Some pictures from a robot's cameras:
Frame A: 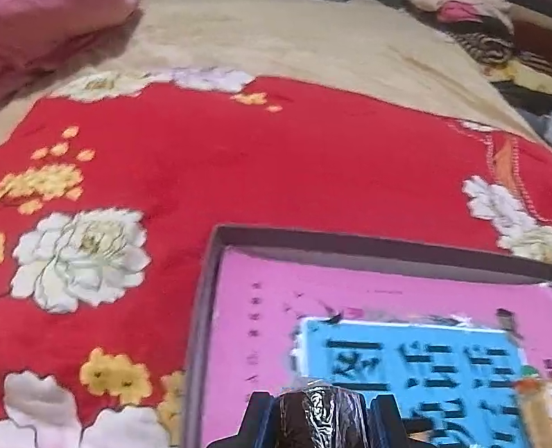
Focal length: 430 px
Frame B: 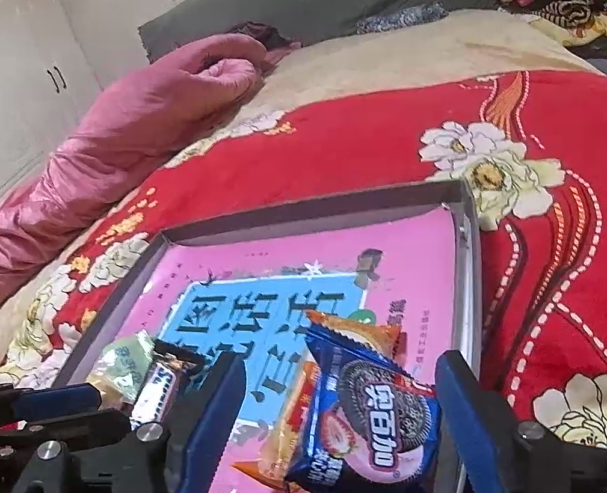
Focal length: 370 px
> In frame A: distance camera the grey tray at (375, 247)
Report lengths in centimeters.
31.2
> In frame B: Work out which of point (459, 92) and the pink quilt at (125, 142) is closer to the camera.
point (459, 92)
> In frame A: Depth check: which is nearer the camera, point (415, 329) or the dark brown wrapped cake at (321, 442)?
dark brown wrapped cake at (321, 442)
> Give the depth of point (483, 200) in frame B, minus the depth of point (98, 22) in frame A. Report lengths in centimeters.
-43.2
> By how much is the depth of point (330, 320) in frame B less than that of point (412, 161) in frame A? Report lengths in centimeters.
28.7
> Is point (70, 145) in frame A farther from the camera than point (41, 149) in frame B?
No
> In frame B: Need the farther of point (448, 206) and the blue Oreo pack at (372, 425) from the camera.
point (448, 206)
